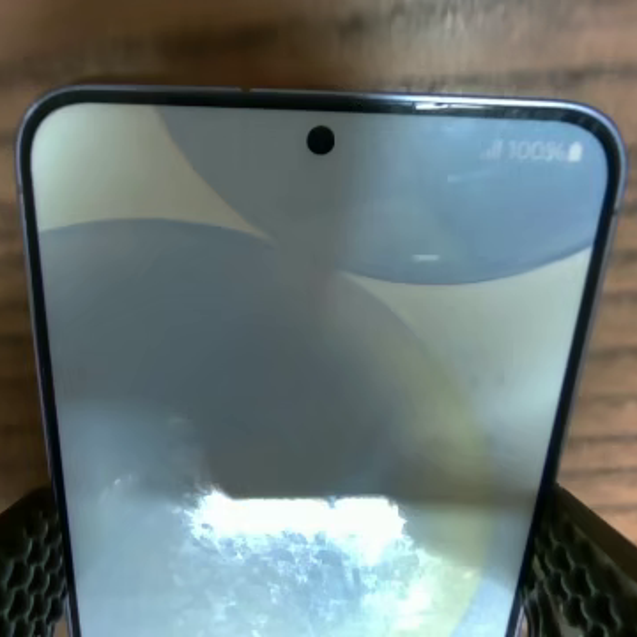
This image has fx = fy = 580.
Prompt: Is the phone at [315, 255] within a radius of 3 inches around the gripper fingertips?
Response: yes

